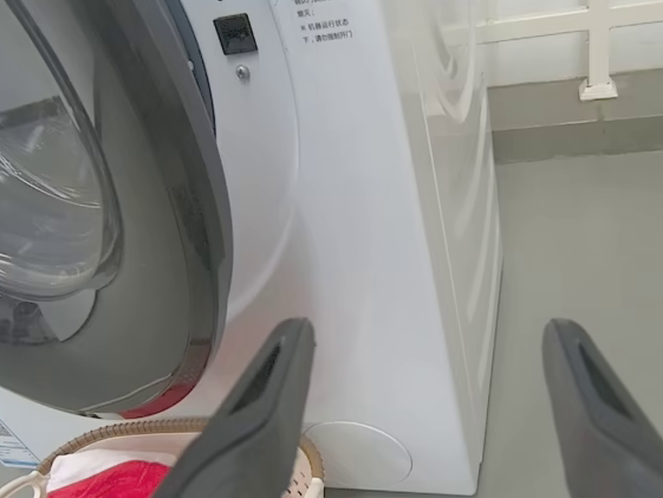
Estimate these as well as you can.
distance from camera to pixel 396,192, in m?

0.372 metres

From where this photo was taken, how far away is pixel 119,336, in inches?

18.0 inches

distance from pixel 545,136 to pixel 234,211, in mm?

772 millimetres

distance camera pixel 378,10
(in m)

0.312 metres

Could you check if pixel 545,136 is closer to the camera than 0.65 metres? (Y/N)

N

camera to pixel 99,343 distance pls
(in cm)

47.5 centimetres

